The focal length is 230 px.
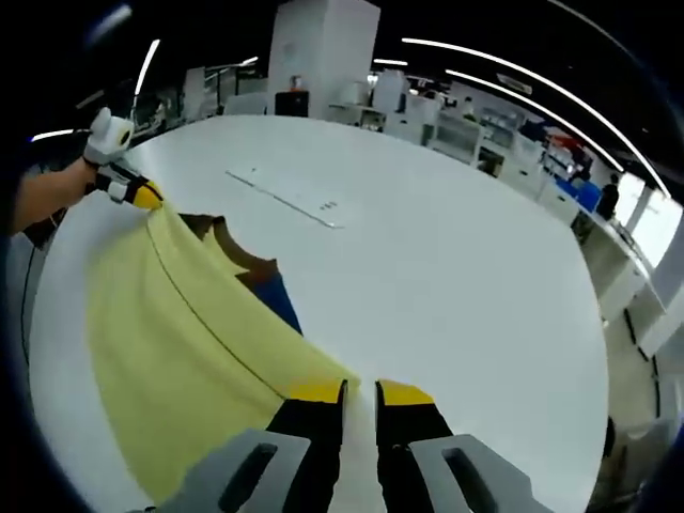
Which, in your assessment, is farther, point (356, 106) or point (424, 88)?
point (424, 88)

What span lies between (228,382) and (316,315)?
0.279 ft

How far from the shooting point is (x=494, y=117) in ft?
12.39

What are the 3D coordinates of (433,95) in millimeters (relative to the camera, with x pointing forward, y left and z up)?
(3092, -1507, 3317)

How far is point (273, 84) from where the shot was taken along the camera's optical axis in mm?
2131

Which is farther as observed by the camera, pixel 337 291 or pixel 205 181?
pixel 205 181

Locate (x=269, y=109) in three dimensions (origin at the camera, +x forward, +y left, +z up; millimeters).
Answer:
(2082, 1000, 1969)

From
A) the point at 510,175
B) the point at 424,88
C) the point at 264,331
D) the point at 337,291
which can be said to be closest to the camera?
the point at 264,331

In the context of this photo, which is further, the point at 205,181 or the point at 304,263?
the point at 205,181

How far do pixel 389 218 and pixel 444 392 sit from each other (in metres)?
0.22

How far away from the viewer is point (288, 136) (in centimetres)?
57.8

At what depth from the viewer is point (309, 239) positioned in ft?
0.78

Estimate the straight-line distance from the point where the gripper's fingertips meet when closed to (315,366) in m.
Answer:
0.04

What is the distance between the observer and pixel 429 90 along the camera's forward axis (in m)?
3.36

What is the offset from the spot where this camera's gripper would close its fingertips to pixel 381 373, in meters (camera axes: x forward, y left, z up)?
(0.019, -0.008, -0.015)

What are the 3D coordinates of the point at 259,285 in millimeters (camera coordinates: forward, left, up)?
(177, 78, -11)

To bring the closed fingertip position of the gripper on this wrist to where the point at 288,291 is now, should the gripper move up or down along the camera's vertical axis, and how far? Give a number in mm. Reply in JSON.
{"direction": "up", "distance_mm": 39}

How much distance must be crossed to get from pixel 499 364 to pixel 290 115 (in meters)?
2.83

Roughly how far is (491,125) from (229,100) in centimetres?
563.0

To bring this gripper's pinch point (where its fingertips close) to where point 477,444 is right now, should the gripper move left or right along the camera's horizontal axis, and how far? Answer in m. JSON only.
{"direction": "right", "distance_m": 0.028}

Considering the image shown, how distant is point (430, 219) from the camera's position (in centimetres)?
30.2

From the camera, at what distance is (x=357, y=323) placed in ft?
0.57

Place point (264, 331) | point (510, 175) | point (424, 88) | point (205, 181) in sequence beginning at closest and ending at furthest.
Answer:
point (264, 331)
point (205, 181)
point (510, 175)
point (424, 88)

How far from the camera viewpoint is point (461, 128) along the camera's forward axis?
1441 mm

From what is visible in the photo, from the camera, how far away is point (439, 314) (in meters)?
0.19

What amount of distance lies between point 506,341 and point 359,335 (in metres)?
0.14

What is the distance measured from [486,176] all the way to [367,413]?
0.70 m
